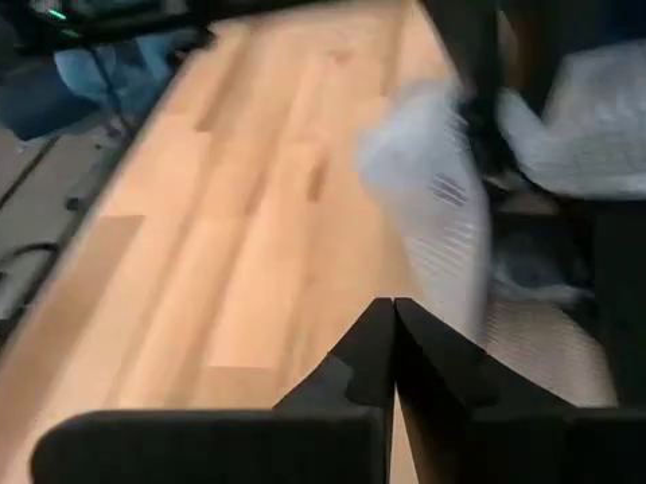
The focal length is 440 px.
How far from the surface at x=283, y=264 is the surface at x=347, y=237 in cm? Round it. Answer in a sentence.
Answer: Going straight from the surface at x=347, y=237 to the surface at x=283, y=264 covers 4 cm.
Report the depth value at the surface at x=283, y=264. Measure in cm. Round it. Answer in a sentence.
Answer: The distance between the lens and the surface at x=283, y=264 is 26 cm.
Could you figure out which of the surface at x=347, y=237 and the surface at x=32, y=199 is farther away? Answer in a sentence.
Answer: Of the surface at x=347, y=237 and the surface at x=32, y=199, the camera is farther from the surface at x=32, y=199.
